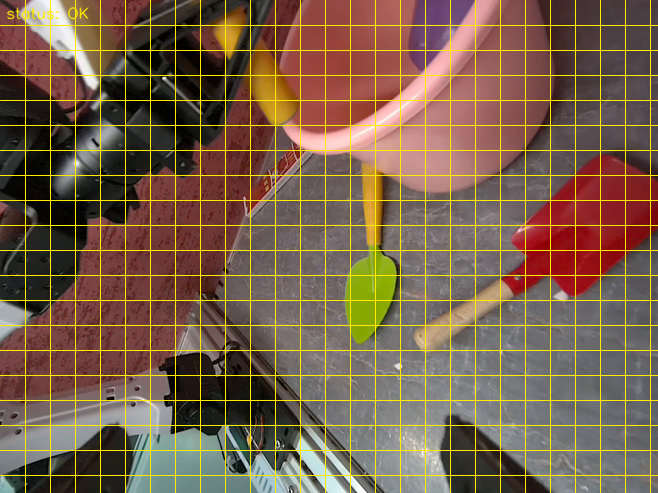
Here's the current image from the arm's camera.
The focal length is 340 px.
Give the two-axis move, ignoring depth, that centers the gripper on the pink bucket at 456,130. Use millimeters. 133 mm right, 51 mm up.
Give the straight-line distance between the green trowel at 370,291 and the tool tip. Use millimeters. Around 336 mm.
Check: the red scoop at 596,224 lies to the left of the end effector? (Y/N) N.
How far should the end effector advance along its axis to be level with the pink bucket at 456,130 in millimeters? Around 209 mm.
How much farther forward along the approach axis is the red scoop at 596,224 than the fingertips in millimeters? Around 185 mm.
